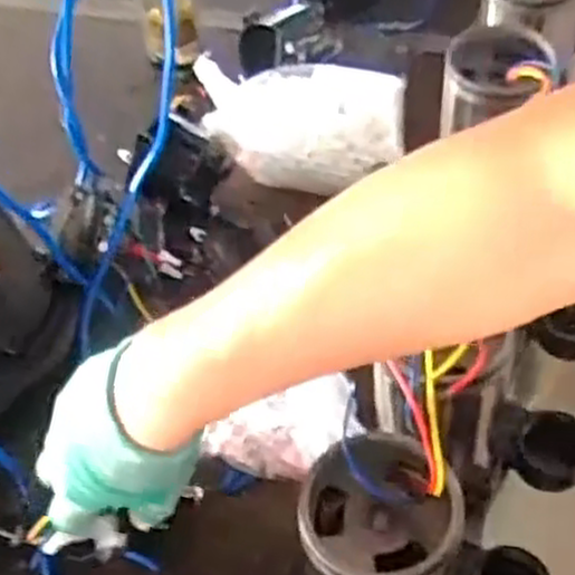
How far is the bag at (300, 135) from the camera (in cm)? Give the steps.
Endpoints: (201, 122), (403, 136)
True size ≈ 20.2 cm
Apparent size = sqrt((403 - 201)^2 + (136 - 122)^2) = 202 px
Focal length ≈ 860 px
Distance = focal length * true size / apparent size = 860 * 20.2 / 202 = 86.0 cm
